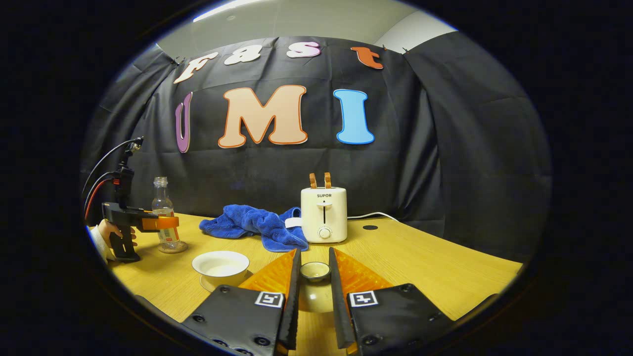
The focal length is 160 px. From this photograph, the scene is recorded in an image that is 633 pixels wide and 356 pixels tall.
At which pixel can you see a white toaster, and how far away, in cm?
(324, 215), 41.5 cm

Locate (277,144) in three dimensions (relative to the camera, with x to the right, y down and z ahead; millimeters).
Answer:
(-167, -179, 635)

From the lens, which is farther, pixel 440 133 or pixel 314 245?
pixel 440 133

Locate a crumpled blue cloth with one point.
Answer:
[257,225]

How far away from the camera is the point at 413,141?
60.7 cm

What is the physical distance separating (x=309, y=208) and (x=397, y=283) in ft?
1.005

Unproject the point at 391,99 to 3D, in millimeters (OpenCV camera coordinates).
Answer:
(378, -470, 638)

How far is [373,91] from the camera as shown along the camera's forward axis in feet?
2.143

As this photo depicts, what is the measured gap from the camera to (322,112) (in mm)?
647

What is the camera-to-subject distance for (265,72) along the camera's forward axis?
62.2cm

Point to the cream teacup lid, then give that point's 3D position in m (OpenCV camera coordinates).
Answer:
(315,271), at (-0.001, 0.083, 0.112)

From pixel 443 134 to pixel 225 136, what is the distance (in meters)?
0.970

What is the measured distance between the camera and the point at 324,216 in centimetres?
41.5

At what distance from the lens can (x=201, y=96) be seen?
0.548 metres

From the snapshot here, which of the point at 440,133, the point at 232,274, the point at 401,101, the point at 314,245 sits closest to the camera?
the point at 232,274

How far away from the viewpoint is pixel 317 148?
65.2 centimetres

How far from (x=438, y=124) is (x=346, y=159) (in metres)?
0.494

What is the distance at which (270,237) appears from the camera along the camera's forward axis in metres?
0.422

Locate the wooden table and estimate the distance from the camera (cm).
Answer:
(420,262), 23.7 cm

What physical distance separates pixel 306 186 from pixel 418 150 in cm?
52.8

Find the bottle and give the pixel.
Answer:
[161,201]

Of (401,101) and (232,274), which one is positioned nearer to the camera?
(232,274)
